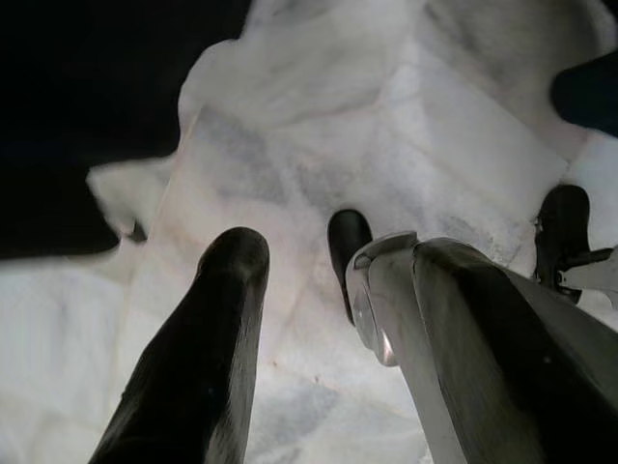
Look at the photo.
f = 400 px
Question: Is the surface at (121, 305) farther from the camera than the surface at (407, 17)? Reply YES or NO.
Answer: YES

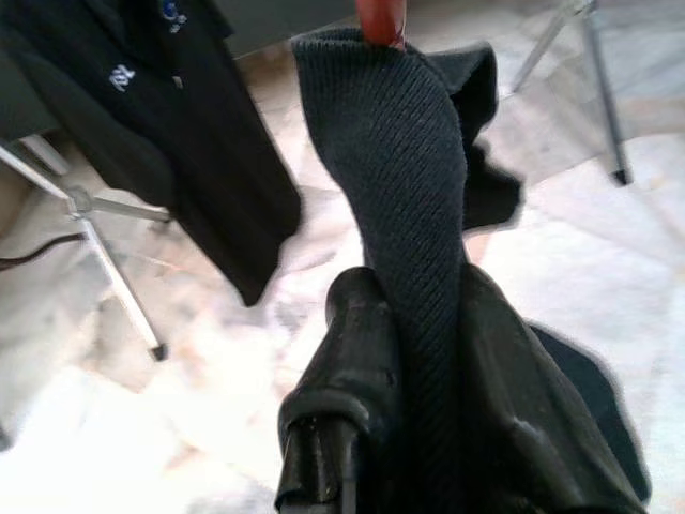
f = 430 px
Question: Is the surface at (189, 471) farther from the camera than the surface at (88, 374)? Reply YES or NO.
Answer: NO

